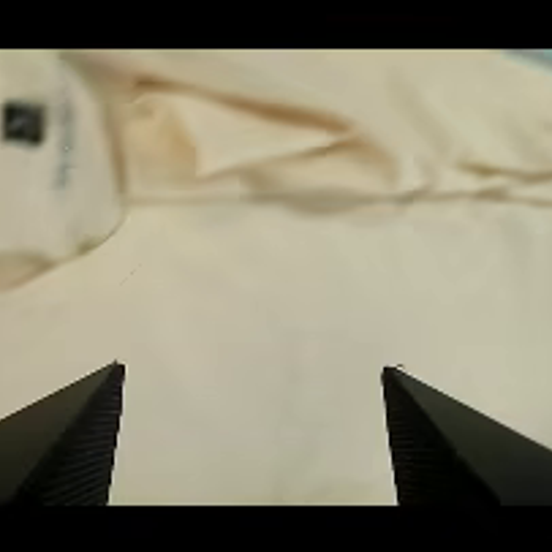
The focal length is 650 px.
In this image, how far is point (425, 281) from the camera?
1.431 ft

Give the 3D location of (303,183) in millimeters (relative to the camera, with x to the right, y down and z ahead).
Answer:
(15, -50, 356)

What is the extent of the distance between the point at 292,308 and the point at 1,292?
6.32 inches

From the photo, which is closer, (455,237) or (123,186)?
(123,186)

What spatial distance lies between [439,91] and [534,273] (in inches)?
7.40

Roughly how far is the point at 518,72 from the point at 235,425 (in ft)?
0.94

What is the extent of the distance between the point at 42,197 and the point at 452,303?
29.4cm

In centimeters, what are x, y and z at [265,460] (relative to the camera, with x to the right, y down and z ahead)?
(-0.7, 11.3, 39.6)

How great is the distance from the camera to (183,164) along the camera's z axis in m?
0.31

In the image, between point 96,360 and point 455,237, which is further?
point 455,237

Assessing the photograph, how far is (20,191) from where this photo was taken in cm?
26.5

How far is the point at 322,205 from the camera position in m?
0.37

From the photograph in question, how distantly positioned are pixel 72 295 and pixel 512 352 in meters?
0.36

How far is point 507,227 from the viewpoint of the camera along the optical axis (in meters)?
0.47

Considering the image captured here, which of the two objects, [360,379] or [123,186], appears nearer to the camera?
[123,186]

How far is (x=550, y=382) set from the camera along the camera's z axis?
565 mm

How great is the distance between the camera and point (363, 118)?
369mm

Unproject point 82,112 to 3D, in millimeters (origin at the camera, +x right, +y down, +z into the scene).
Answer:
(-81, -69, 274)

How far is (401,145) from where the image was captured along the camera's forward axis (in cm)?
39.1

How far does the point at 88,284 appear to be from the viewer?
29.8 cm

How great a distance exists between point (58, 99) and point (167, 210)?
72 mm
